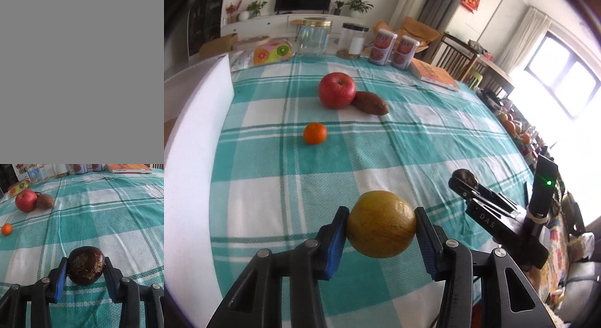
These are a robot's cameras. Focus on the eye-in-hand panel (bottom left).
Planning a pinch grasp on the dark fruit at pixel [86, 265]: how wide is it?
Maybe 4 centimetres.
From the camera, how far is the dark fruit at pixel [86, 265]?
About 9 centimetres.
